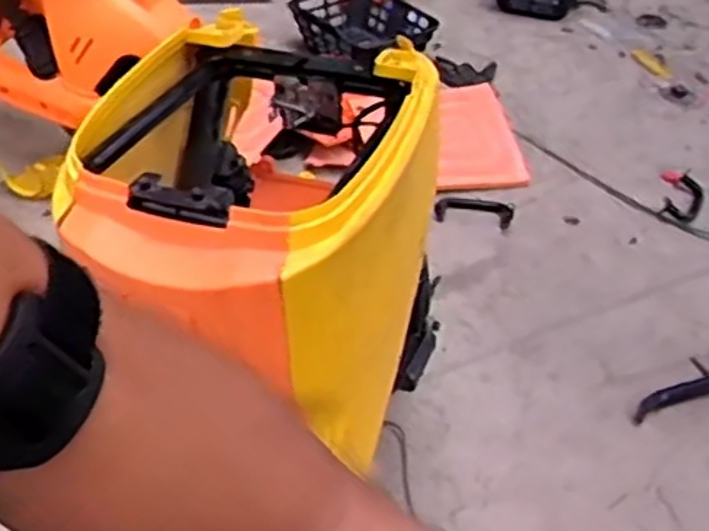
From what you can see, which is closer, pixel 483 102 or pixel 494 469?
pixel 494 469

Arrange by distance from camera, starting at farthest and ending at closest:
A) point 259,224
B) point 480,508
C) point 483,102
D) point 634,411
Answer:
point 483,102, point 634,411, point 480,508, point 259,224

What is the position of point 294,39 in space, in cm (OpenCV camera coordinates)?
(-16.3, -61.0, 227.3)

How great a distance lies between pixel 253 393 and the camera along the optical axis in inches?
11.26

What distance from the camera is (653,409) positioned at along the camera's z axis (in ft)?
4.209

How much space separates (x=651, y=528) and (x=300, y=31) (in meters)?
1.597

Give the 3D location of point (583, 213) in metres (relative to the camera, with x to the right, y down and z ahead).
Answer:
(0.476, -0.107, 1.745)

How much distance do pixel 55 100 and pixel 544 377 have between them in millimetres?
972

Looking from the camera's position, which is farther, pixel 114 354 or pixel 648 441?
pixel 648 441

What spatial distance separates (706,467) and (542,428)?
0.240 metres

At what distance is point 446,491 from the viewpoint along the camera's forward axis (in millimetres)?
1178

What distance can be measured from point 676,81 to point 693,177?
0.617 meters

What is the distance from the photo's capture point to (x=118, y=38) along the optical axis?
1448mm

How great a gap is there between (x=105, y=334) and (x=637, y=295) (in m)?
1.424

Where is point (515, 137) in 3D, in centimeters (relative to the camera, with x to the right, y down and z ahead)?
(38.1, -30.6, 199.5)

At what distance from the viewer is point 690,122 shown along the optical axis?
2127 mm

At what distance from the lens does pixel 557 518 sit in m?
1.145

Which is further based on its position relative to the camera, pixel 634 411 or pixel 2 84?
pixel 2 84

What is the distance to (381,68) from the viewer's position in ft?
2.441

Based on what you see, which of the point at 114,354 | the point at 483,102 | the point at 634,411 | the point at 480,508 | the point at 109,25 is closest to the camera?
the point at 114,354

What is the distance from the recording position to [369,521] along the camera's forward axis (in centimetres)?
30.2

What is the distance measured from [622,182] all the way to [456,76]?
60.2cm

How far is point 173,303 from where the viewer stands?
590mm
